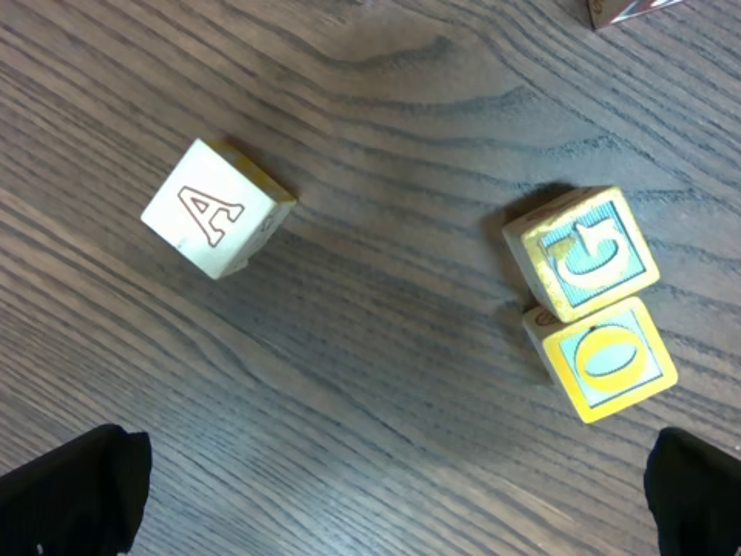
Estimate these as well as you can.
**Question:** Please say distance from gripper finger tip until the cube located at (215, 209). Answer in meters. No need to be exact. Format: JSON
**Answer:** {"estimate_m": 0.09}

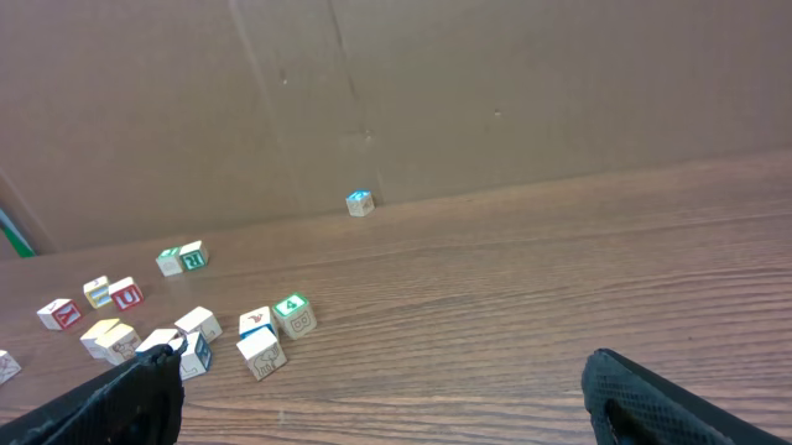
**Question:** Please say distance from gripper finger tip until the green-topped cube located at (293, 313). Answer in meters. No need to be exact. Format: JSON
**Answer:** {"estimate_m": 0.31}

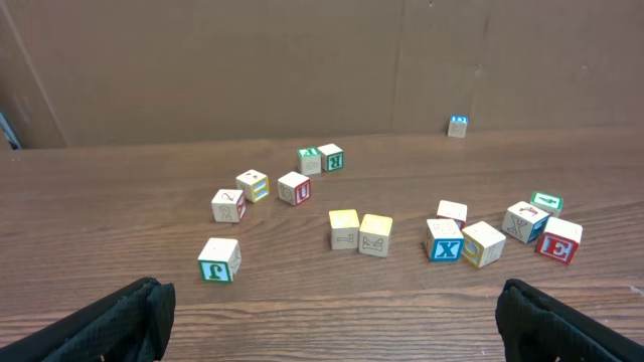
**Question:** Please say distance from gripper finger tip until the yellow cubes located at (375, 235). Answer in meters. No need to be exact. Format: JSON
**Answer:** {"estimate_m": 0.24}

